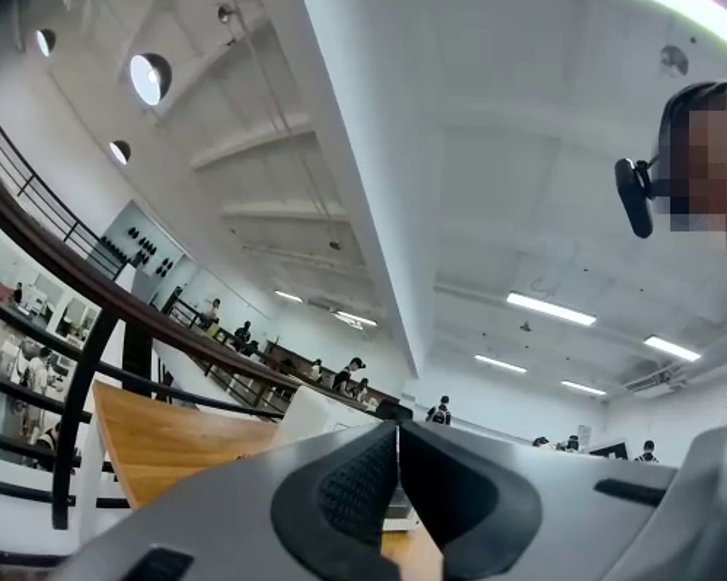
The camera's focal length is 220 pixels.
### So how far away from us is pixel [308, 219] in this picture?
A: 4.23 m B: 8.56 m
A: 4.23 m

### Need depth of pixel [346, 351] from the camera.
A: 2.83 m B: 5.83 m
B: 5.83 m

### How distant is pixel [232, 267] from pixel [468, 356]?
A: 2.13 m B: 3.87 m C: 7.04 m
C: 7.04 m

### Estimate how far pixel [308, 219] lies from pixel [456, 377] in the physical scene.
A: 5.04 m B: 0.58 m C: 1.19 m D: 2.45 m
A: 5.04 m

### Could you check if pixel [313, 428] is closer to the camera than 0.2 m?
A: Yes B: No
B: No

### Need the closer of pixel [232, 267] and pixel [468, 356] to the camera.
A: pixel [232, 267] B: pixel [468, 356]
B: pixel [468, 356]

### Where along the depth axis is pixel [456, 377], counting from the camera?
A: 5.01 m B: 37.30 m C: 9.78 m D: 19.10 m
A: 5.01 m

